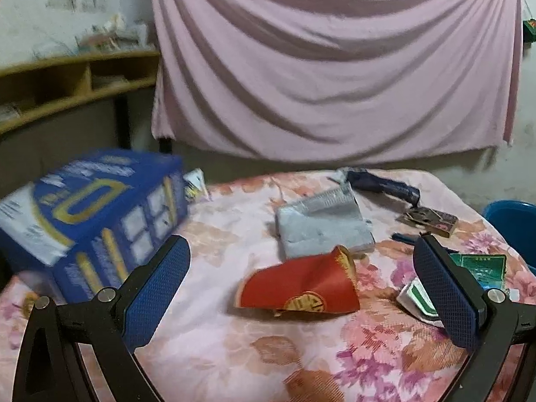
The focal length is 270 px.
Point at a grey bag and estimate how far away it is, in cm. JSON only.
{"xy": [323, 224], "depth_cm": 24.4}
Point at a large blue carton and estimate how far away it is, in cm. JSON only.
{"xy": [88, 221], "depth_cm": 13.7}
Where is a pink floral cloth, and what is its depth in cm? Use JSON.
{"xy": [219, 355], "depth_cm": 13.5}
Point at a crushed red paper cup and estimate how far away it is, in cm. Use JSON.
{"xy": [301, 286], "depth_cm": 15.7}
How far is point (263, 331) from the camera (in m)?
0.16
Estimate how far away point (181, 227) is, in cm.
25.6
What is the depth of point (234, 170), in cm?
131.3
